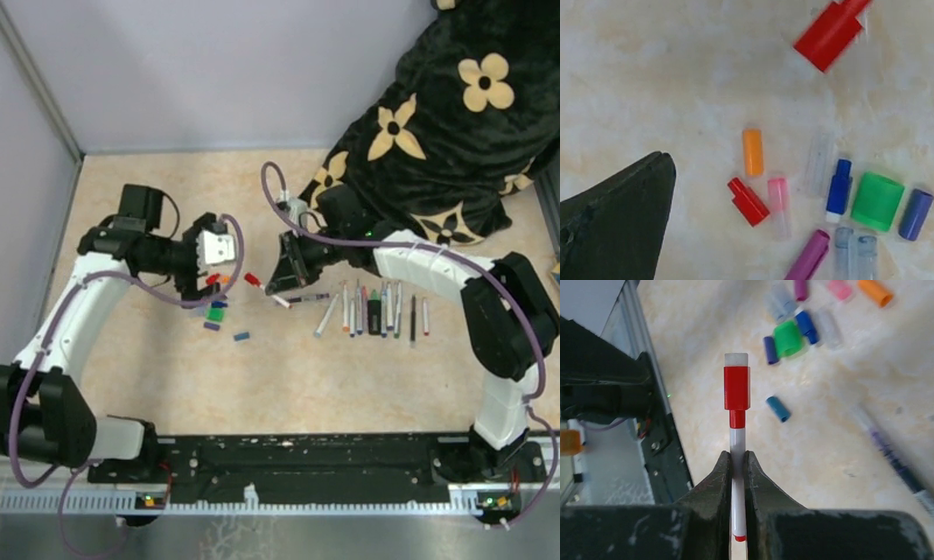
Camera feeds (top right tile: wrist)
depth reading for the green cap at <877, 201> ... 29.3 centimeters.
width of the green cap at <877, 201> in scene ... 2.8 centimeters.
